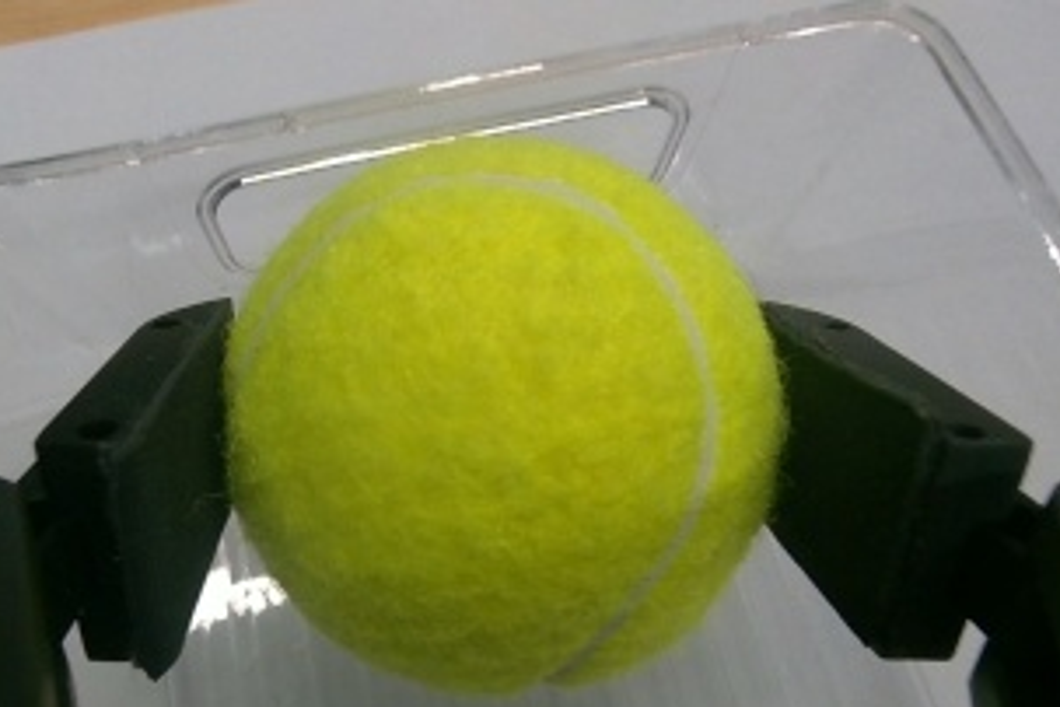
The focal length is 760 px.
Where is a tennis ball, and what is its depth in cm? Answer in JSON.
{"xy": [505, 421], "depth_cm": 7.9}
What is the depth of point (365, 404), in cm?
8.3
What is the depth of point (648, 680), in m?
0.155
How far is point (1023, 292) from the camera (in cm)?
18.6
